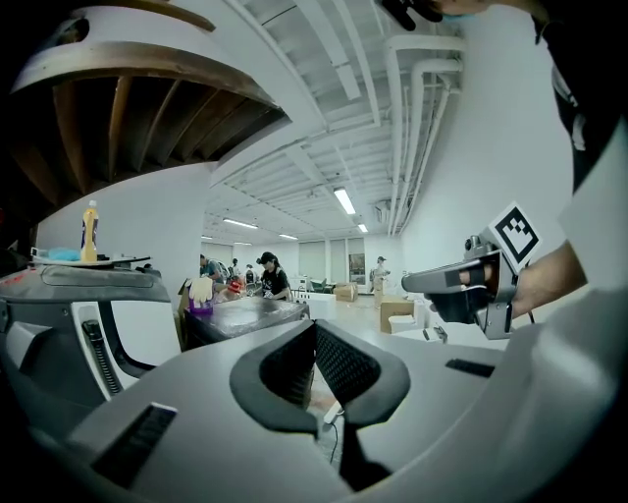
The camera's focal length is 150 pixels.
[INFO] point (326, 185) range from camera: 2.26m
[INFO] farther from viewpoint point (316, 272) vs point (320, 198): point (316, 272)
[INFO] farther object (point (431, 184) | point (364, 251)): point (364, 251)
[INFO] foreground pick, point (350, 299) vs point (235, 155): point (235, 155)
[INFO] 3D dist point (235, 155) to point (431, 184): 2.57m
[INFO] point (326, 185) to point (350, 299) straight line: 4.01m
